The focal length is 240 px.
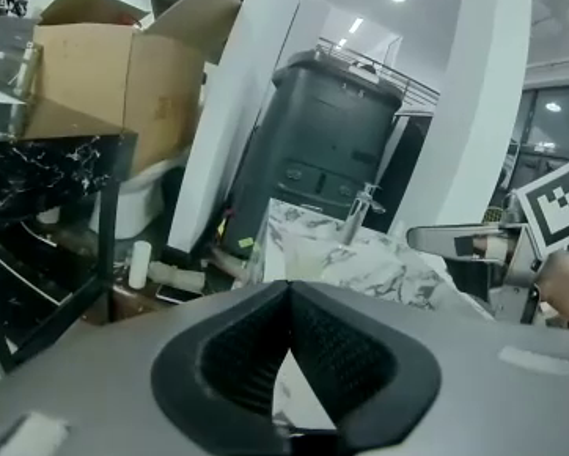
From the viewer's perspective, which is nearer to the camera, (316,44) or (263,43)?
(263,43)

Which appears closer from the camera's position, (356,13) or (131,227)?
(131,227)

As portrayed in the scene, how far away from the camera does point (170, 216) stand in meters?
1.33

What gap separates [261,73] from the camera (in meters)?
1.04

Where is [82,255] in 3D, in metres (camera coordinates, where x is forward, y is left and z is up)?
(0.774, 0.772, -0.144)

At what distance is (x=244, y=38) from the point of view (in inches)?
25.16

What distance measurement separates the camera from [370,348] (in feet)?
0.24

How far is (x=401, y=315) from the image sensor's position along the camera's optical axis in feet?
0.27

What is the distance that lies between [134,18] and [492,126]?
150.7 cm

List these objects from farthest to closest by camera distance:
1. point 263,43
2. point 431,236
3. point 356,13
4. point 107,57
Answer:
point 356,13 > point 263,43 > point 107,57 > point 431,236

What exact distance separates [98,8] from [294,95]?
82.7 cm

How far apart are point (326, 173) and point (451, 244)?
73.6 centimetres

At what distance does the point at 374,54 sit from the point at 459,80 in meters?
4.24

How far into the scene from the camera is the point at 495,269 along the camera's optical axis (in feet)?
0.69

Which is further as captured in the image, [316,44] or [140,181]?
[316,44]

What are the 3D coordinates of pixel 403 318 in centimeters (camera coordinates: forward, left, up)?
(7.9, -4.1, -3.3)

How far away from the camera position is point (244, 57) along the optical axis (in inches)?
26.24

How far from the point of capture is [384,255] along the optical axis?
2.143ft

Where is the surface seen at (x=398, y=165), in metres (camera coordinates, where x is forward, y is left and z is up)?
(1.139, -0.600, 0.306)

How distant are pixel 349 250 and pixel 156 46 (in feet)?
2.60

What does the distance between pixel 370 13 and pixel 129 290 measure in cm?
490.1

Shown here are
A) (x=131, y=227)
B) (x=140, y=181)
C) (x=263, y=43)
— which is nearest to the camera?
(x=263, y=43)

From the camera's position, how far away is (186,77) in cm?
73.7
